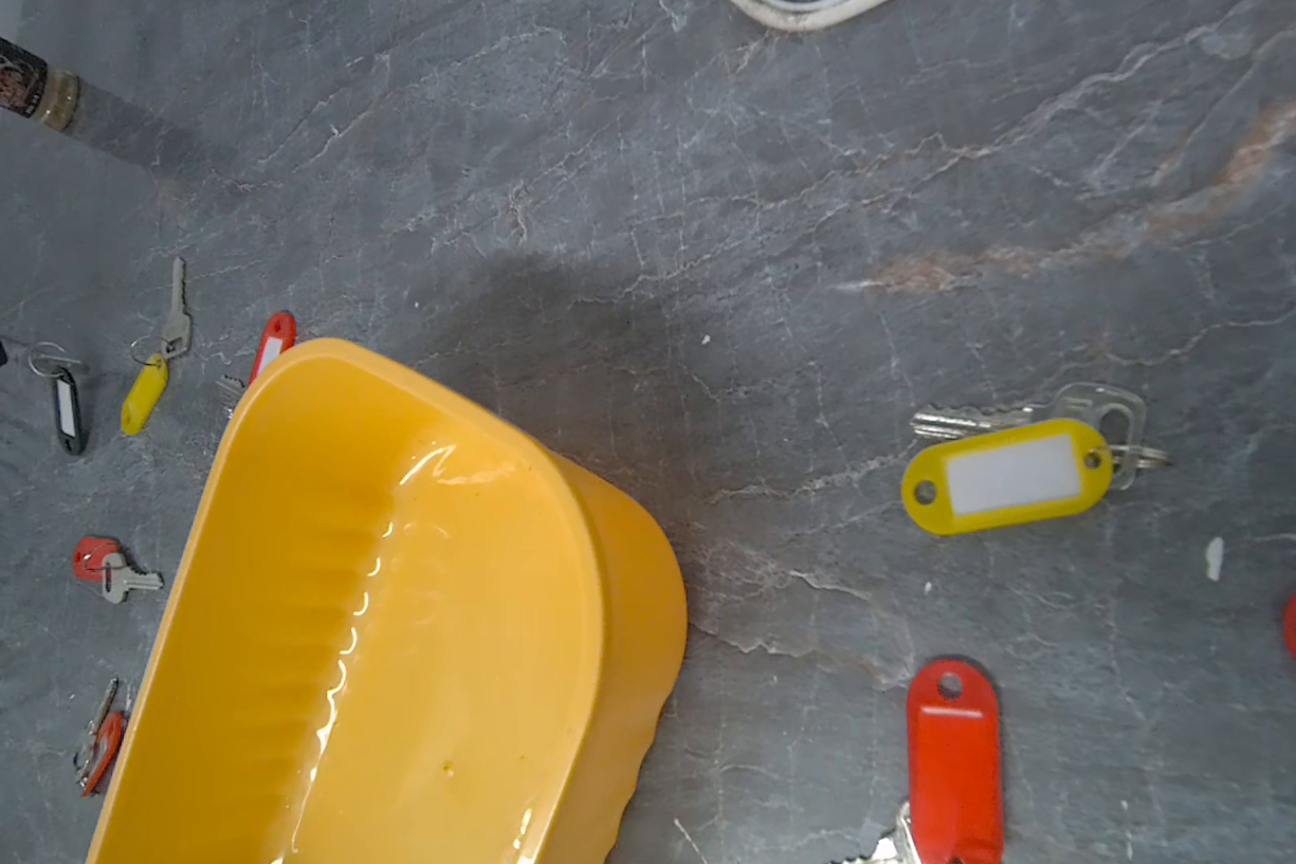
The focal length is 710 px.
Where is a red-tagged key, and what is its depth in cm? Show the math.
Position in the image: (953, 701)
Edge pixels: (910, 774), (1001, 770)
Apparent size = √((1001 - 910)² + (774 - 770)²) = 91 px
True size ≈ 2.2 cm
Depth = focal length × true size / apparent size = 710 × 2.2 / 91 = 17.2 cm
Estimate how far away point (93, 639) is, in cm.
38.5
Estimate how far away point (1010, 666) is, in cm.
17.6
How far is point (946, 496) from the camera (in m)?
0.185
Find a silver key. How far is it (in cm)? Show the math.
Position in the image: (178, 327)
Edge pixels: (175, 358), (179, 257)
Apparent size = √((179 - 175)² + (358 - 257)²) = 101 px
True size ≈ 5.1 cm
Depth = focal length × true size / apparent size = 710 × 5.1 / 101 = 35.9 cm
